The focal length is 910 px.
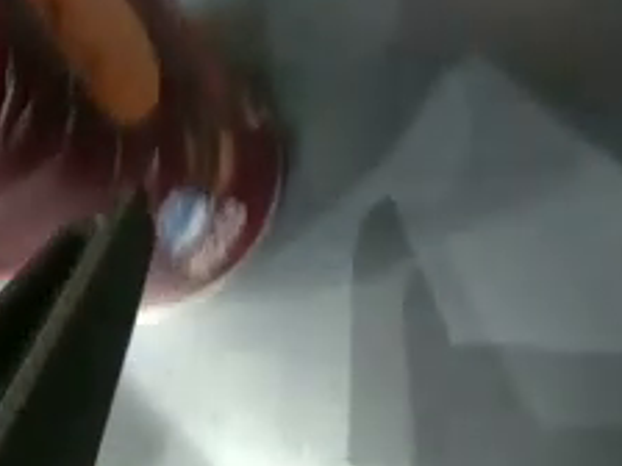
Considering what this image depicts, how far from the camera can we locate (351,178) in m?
0.230

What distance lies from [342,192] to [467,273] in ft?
0.124

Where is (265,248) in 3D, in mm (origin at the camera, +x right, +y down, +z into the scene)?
(-11, 4, 229)

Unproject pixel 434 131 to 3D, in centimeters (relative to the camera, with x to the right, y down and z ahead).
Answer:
(3.2, -2.6, 23.0)

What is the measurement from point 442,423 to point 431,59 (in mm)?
93

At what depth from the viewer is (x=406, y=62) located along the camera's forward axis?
23.5 centimetres

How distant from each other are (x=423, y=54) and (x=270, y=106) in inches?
1.66

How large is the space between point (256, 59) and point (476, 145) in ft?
0.204

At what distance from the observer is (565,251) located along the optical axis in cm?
21.7

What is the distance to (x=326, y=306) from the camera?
0.224 m

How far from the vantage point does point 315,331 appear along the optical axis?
223 millimetres

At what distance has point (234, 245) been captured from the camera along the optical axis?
21.2 cm

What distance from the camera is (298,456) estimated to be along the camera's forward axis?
0.216 m

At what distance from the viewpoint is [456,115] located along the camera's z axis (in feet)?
0.752

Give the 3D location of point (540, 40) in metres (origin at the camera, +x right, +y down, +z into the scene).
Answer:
(0.060, -0.050, 0.230)

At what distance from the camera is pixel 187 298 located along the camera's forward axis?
0.223 meters

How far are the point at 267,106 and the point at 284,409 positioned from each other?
3.06 inches
